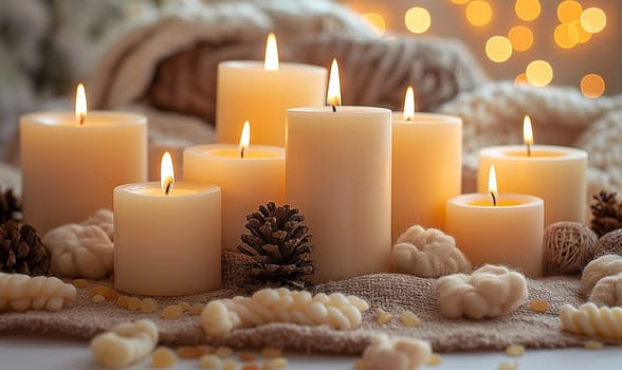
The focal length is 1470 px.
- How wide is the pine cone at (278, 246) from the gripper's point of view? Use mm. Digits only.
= 48
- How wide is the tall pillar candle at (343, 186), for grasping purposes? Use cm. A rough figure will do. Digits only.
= 7
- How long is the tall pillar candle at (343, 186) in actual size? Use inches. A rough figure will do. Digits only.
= 6
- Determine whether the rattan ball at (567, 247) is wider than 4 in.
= No.
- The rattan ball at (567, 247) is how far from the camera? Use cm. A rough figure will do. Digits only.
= 106
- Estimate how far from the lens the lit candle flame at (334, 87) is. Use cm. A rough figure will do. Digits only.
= 104
